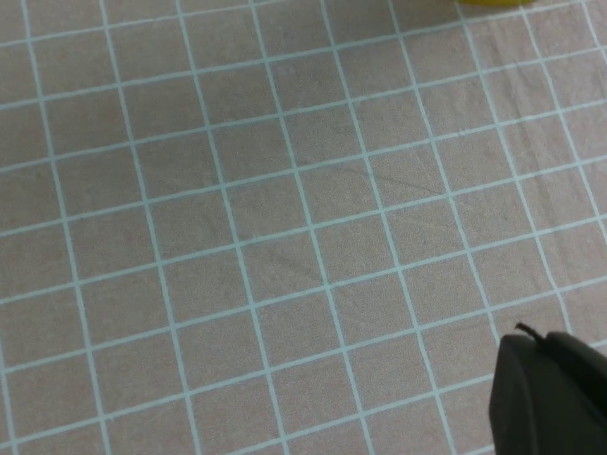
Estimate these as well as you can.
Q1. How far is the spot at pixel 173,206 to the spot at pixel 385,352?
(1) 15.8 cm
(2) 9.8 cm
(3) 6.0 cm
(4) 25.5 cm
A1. 1

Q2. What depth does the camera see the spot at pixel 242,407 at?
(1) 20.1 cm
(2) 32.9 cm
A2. 2

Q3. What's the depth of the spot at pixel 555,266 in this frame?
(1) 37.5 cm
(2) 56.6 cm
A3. 1

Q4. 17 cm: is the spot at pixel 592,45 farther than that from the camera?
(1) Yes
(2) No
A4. 1

